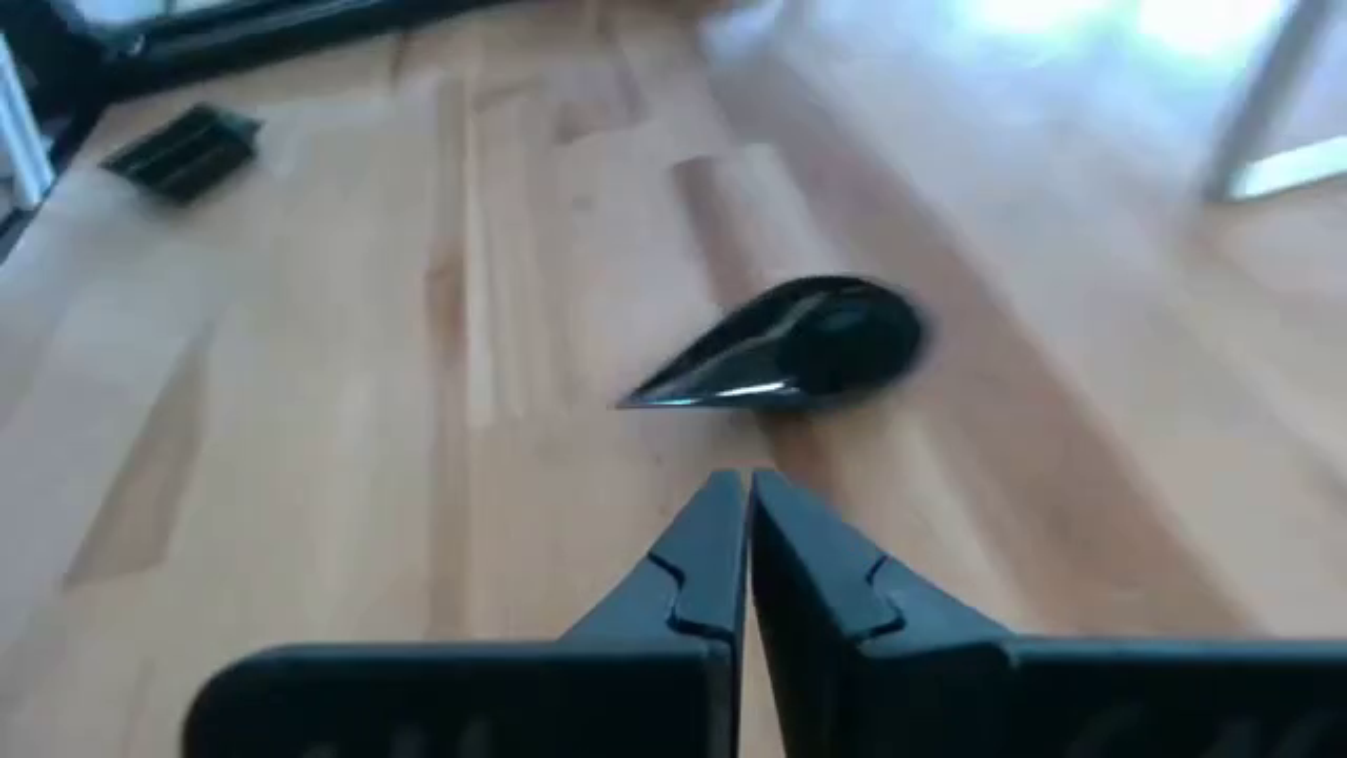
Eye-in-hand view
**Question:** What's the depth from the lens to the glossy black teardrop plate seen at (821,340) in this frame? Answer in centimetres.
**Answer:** 19.3

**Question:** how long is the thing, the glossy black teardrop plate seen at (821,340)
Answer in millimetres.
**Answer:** 72

